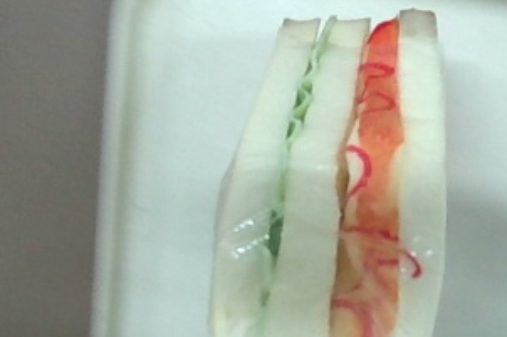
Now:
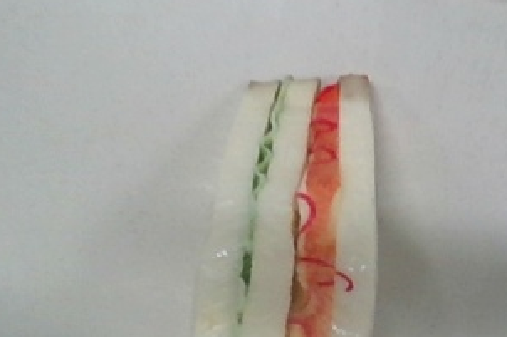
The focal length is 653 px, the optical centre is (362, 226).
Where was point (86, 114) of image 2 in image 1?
hidden
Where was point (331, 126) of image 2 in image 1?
moved
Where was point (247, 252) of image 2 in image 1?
moved
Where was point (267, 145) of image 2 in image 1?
moved
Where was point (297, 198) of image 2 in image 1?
moved
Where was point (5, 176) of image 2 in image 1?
hidden
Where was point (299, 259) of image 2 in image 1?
moved
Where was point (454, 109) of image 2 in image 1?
out of view
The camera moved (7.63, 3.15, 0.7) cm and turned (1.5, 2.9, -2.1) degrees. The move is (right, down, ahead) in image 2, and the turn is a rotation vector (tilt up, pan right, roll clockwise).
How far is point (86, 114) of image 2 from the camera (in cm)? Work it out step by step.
In image 1: hidden, so can't triangulate
Depth by eye ≈ 24.8 cm
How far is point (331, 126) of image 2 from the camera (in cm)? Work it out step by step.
In image 1: it moved, so can't triangulate
Depth by eye ≈ 20.7 cm
